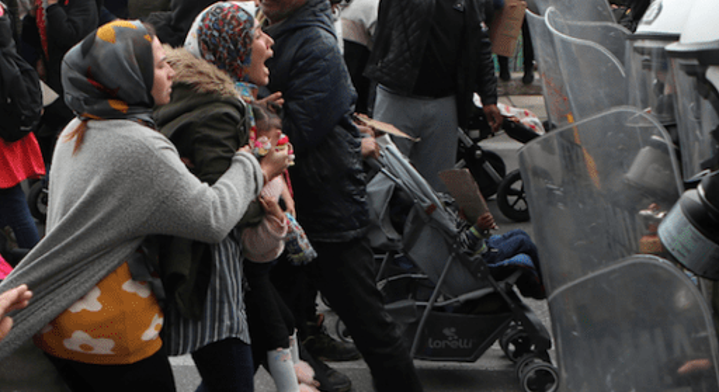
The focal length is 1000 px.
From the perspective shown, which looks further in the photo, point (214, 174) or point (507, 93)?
point (507, 93)

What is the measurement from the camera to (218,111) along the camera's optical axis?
3048mm

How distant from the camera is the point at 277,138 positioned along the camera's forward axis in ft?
11.3

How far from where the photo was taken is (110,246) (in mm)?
2728

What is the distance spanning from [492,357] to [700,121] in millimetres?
3074

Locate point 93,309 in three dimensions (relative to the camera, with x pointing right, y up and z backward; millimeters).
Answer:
(-741, -317, -2747)

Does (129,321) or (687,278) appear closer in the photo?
(687,278)

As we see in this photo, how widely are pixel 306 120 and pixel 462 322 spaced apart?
130cm

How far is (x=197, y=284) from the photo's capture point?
299 centimetres

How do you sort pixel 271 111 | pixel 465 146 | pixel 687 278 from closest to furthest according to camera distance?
pixel 687 278
pixel 271 111
pixel 465 146

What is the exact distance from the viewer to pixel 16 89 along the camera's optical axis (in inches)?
213

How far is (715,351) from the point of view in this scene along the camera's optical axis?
1574mm

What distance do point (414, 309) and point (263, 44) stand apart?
1.66 meters

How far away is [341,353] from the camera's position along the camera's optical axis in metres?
4.96

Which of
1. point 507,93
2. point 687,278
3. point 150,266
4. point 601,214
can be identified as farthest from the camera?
point 507,93

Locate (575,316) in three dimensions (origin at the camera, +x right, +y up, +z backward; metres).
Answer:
(0.38, -0.21, -1.77)

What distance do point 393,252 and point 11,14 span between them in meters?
4.71

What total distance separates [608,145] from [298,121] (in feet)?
5.68

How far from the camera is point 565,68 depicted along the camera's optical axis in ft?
14.0

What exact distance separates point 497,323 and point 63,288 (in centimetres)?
235

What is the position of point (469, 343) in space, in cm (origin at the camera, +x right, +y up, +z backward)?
(50, -67, -457)

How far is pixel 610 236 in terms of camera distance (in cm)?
237
